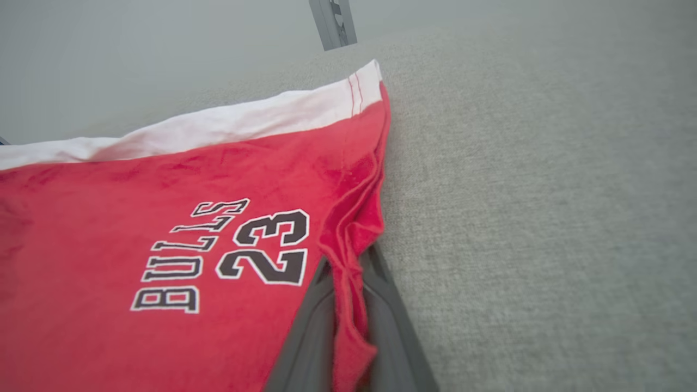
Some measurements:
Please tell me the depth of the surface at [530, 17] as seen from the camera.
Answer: about 18.9 cm
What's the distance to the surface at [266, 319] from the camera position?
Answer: about 8.0 cm
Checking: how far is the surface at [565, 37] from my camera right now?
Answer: about 15.7 cm
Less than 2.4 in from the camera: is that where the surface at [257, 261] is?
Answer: nope
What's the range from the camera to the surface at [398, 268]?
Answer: about 8.8 cm
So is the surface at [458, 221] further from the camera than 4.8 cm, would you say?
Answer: yep
